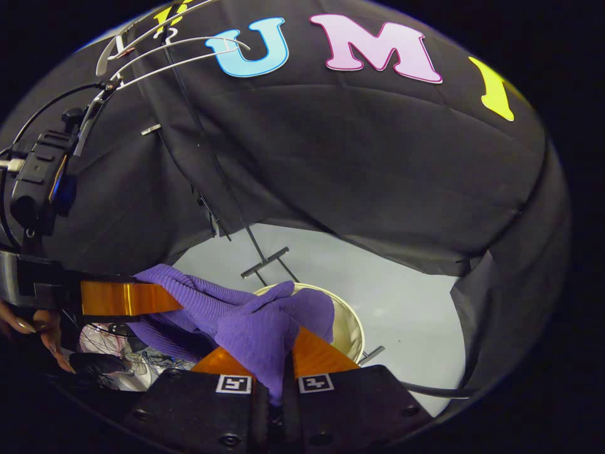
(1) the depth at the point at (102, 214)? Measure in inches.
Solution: 21.6 inches
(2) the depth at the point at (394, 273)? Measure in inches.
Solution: 29.8 inches
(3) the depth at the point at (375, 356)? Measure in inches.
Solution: 21.6 inches
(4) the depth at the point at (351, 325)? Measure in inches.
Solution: 14.9 inches
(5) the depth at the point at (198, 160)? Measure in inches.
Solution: 32.5 inches
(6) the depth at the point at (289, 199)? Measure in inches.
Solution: 33.4 inches
